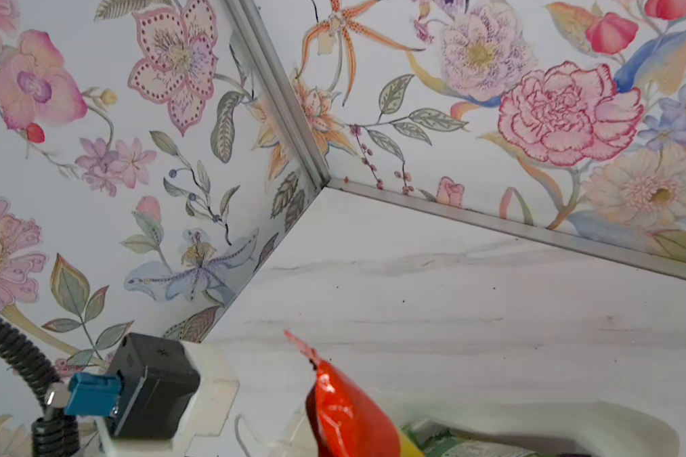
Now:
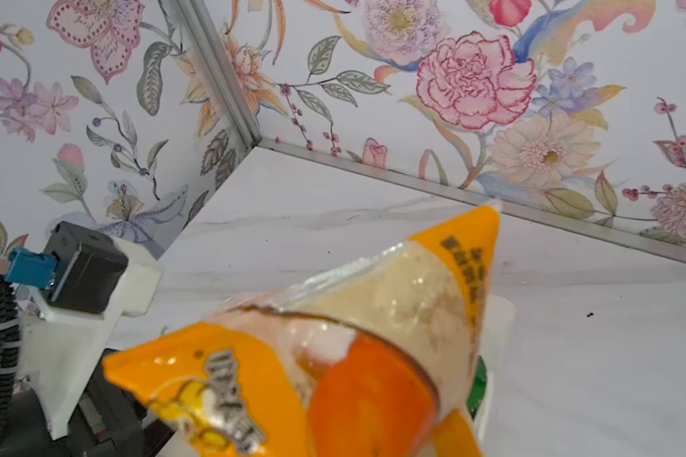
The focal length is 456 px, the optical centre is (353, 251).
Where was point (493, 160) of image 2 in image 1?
[588, 198]
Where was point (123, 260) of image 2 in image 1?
[194, 379]
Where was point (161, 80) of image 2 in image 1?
[233, 128]
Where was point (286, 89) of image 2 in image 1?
[356, 130]
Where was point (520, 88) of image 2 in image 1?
[622, 120]
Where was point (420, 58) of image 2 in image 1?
[503, 93]
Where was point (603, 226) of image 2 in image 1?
out of view
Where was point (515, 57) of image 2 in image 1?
[617, 86]
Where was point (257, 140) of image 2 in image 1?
[326, 180]
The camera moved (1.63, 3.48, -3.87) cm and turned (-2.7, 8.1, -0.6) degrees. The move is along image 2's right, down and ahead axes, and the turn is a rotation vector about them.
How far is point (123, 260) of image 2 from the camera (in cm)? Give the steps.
Match in image 1: (194, 379)
Lens distortion: small, but non-square pixels can throw off triangulation
Estimated depth ≈ 21.9 cm
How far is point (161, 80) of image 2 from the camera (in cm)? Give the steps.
Match in image 1: (233, 128)
Lens distortion: small, but non-square pixels can throw off triangulation
Estimated depth ≈ 72.9 cm
